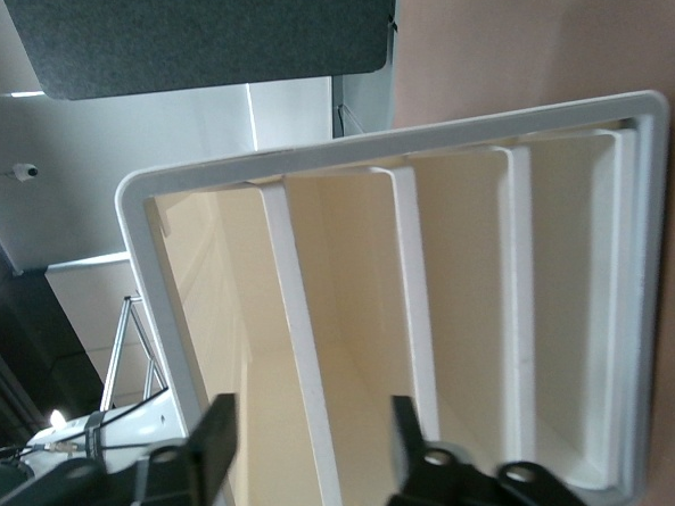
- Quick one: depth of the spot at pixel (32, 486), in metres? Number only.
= 0.100
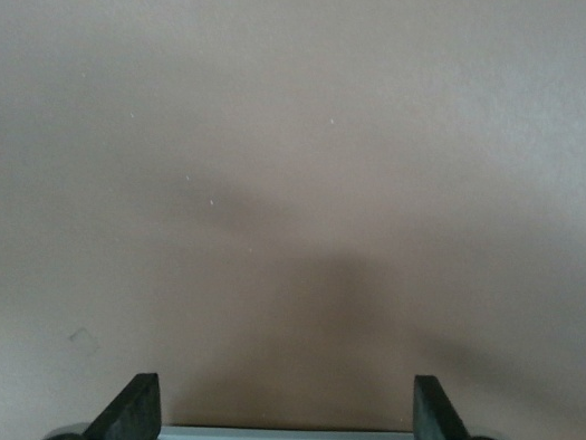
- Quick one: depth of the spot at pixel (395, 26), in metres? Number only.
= 0.291
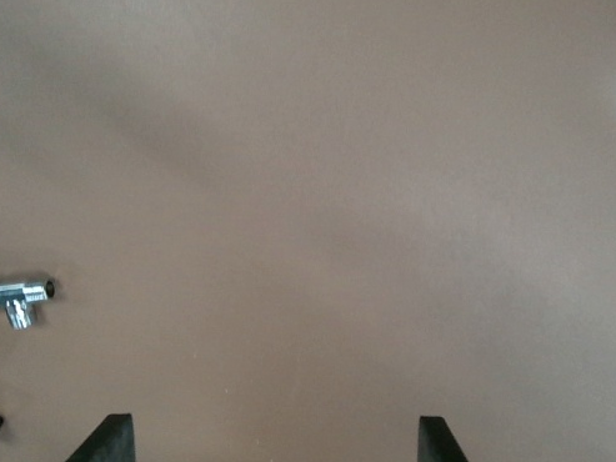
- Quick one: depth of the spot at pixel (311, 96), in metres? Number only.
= 0.362
